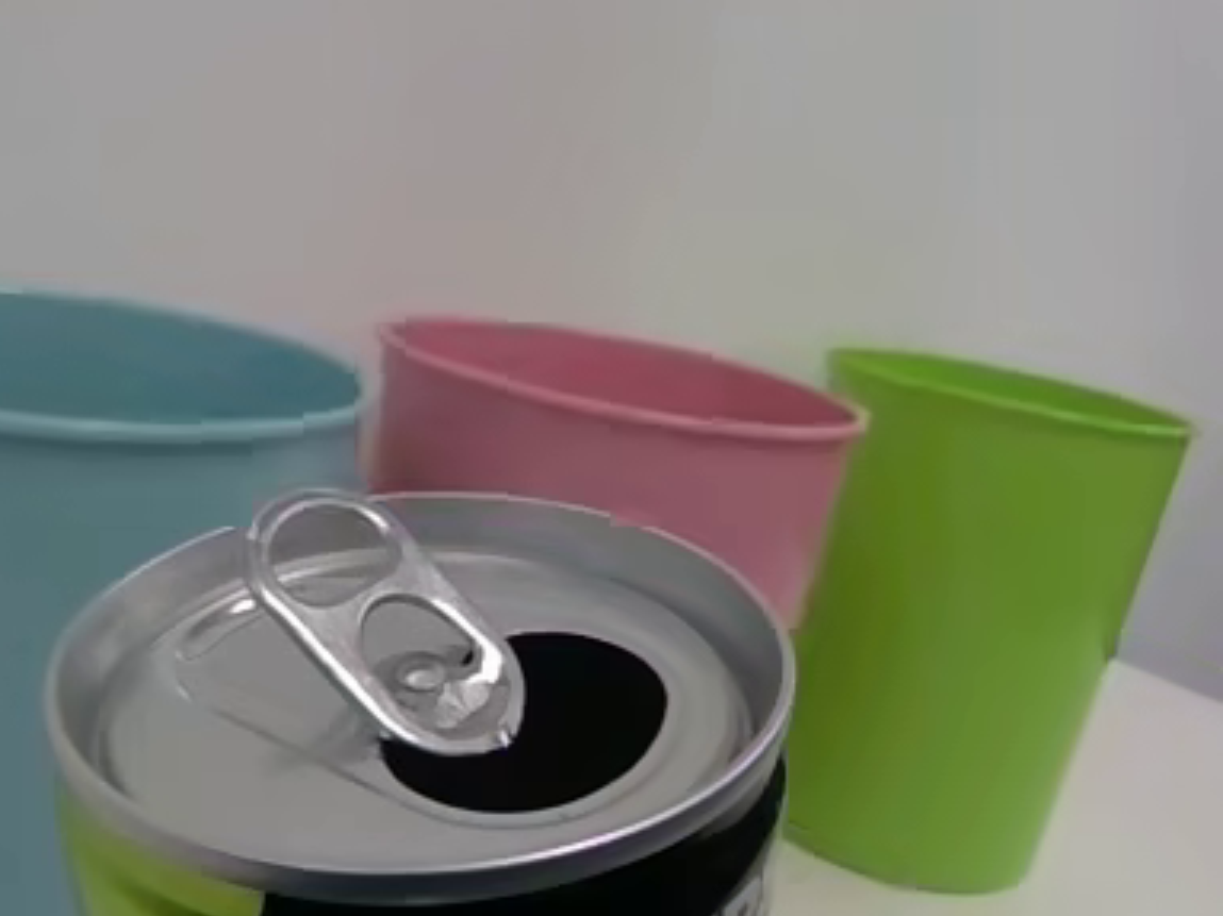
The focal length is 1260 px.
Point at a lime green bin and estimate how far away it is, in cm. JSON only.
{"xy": [975, 572], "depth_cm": 52.9}
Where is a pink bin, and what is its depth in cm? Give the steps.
Location: (758, 473)
Edges: (383, 367), (829, 515)
Apparent size = √((829 − 383)² + (515 − 367)²) = 470 px
Real size ≈ 14.9 cm
Depth = focal length × real size / apparent size = 1260 × 14.9 / 470 = 39.9 cm
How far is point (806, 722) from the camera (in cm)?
58.6
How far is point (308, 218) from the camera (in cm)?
46.0
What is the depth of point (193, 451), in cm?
25.8
